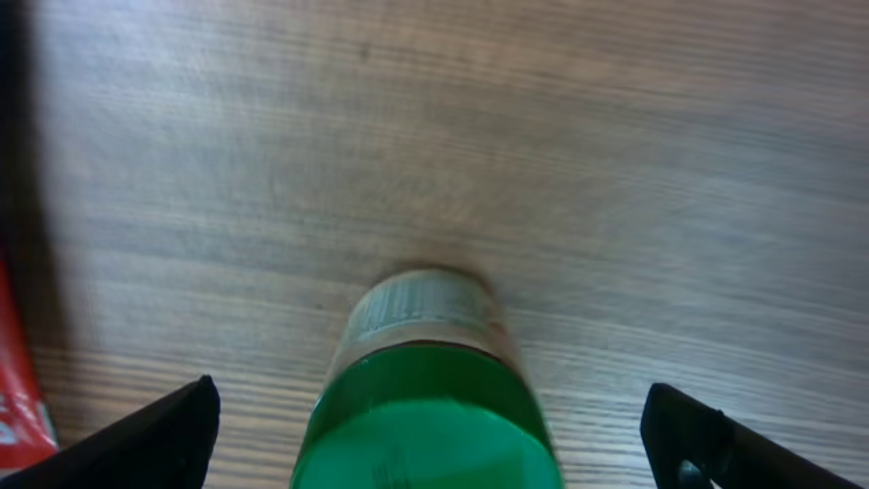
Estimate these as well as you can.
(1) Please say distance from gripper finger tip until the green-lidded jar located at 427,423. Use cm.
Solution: 0.4 centimetres.
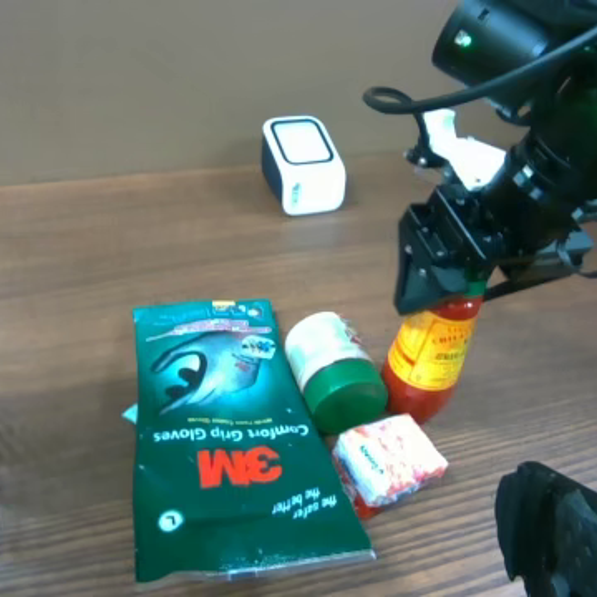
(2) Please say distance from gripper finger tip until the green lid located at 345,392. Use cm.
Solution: 33.4 centimetres.
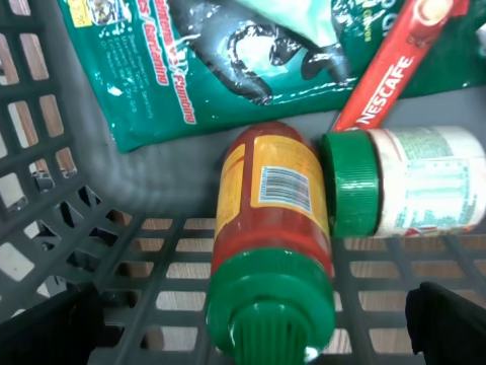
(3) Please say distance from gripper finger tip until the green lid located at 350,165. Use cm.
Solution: 11.3 centimetres.
